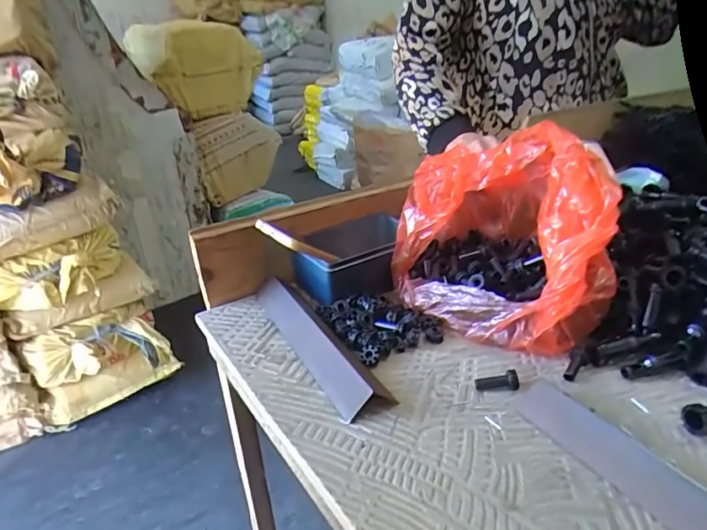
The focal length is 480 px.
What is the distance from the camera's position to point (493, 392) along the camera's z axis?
0.437 metres

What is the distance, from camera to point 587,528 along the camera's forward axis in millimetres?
318

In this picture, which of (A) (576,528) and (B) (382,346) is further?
(B) (382,346)

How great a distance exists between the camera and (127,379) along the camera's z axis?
1.650 metres

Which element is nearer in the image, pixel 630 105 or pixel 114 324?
pixel 630 105

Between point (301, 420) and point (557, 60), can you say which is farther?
point (557, 60)

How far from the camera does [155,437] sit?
1.499m

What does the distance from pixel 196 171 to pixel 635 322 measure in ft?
6.539

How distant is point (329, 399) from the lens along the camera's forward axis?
16.96 inches

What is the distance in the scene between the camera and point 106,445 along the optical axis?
150.9cm

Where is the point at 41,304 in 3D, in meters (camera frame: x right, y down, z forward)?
(-0.936, 0.117, 1.445)

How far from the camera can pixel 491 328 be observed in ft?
1.599

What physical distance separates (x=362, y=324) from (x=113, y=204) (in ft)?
4.121

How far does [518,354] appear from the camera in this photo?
0.482m

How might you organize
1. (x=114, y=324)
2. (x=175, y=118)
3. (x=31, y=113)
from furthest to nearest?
1. (x=175, y=118)
2. (x=114, y=324)
3. (x=31, y=113)

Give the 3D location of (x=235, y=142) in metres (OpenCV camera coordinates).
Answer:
(-0.586, -0.607, 2.386)

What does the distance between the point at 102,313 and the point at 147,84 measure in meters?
1.017

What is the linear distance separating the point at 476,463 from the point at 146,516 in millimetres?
1195

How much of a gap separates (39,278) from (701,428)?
1.605m

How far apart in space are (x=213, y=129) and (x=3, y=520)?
5.713 feet

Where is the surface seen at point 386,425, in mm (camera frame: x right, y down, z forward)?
(28, 134, 402)

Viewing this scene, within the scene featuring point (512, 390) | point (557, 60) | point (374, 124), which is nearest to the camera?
point (512, 390)

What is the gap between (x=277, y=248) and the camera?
579mm
